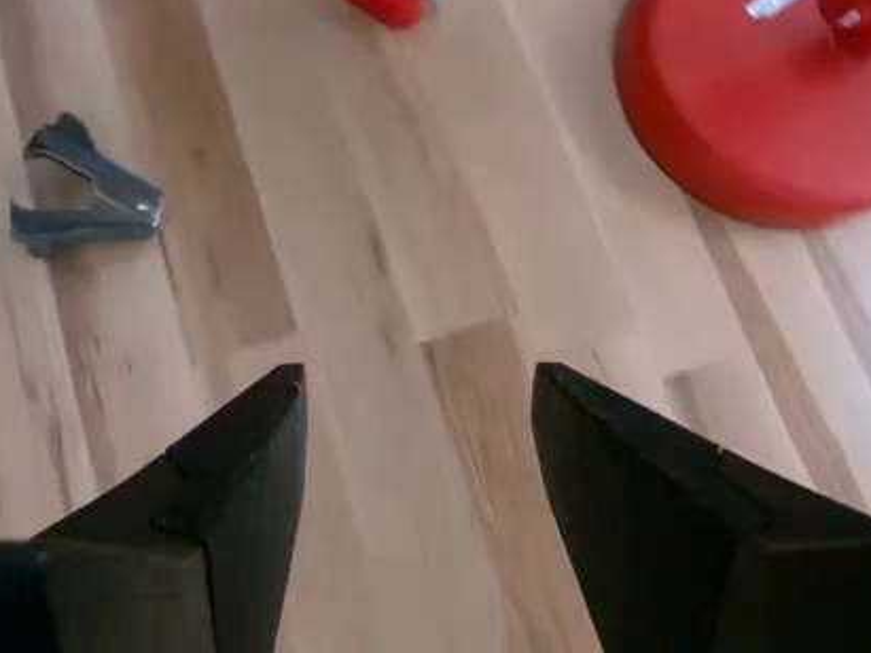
(1) Is the gap between the fingertips and the dark staple remover at (128, 204) smaller than 20 inches? (Y/N)
Solution: Y.
